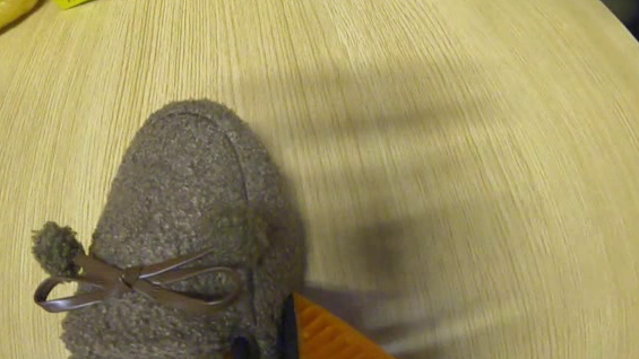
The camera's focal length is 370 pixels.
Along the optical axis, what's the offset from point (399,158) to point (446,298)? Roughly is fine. -3 centimeters
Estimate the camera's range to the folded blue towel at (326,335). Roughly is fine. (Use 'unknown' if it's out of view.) unknown
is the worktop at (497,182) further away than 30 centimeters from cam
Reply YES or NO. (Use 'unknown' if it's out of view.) NO
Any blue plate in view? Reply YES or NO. NO
